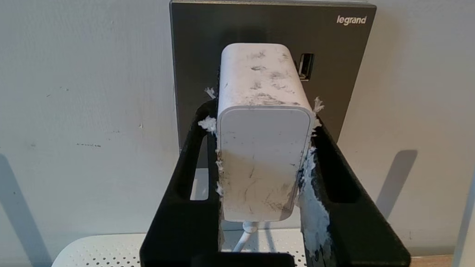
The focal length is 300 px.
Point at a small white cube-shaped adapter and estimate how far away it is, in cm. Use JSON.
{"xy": [265, 113], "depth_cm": 8.9}
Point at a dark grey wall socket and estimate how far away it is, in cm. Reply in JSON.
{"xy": [323, 29], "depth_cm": 12.1}
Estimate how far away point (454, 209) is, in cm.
20.2
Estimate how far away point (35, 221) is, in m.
0.189
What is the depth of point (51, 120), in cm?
14.9
